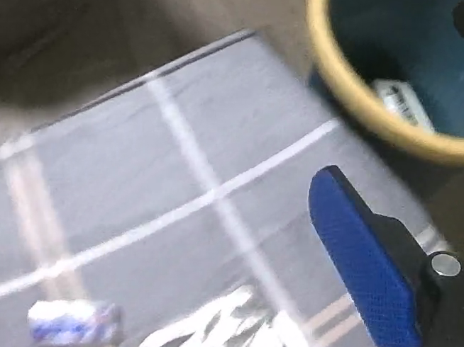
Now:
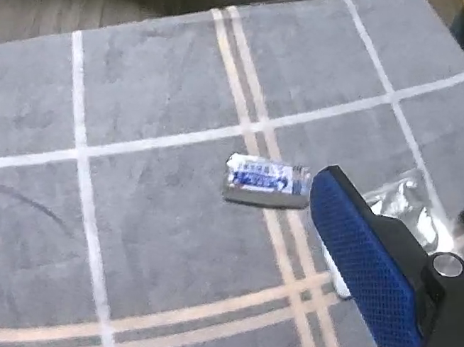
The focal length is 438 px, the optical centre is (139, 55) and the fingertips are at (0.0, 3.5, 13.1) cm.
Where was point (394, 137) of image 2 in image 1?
[219, 244]
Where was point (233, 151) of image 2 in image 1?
[35, 299]
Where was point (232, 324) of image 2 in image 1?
out of view
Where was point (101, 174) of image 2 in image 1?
out of view
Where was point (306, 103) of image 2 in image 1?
[109, 229]
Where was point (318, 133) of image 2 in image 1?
[127, 261]
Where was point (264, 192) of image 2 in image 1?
[67, 341]
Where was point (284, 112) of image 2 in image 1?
[85, 245]
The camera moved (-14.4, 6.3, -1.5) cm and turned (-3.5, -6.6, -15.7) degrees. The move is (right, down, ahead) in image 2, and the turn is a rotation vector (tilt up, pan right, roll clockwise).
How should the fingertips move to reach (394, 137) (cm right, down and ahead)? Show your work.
Match in image 1: (219, 244)
Lens distortion: too large to triangulate
Estimated depth ≈ 29.3 cm
Right of the camera ≈ 19.6 cm
Down from the camera ≈ 6.3 cm
Offset = (right, down, depth) - fingertips = (19.6, 6.3, 29.3) - (0.0, 3.5, 13.1) = (19.6, 2.8, 16.2) cm
Would the fingertips close on that exact spot? no
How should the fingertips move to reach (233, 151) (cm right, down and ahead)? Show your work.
Match in image 1: (35, 299)
Lens distortion: too large to triangulate
Estimated depth ≈ 29.2 cm
Right of the camera ≈ 6.4 cm
Down from the camera ≈ 6.6 cm
Offset = (right, down, depth) - fingertips = (6.4, 6.6, 29.2) - (0.0, 3.5, 13.1) = (6.4, 3.1, 16.1) cm
Would the fingertips close on that exact spot? no
